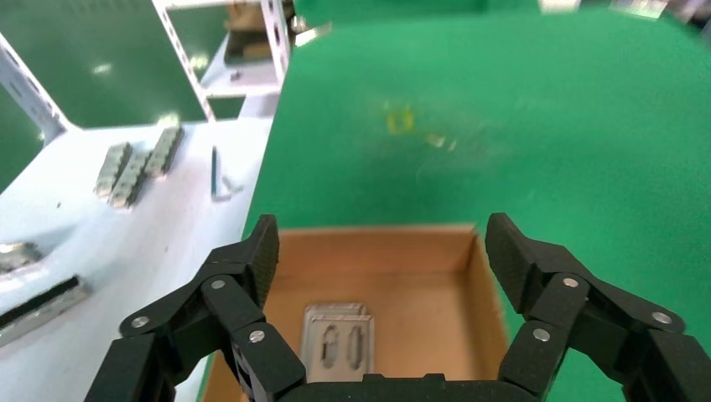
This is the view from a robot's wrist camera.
The estimated depth of the spot at pixel <257, 275> from the camera is 13.0 cm.
In camera coordinates, the box at <478, 285> has a depth of 27.1 cm.
Comparing how far the spot at pixel <672, 95> and the spot at pixel <51, 33> are from the camera, the farther is the spot at pixel <51, 33>.
The estimated distance from the spot at pixel <454, 196> to the box at <478, 285> is 11.6 cm.
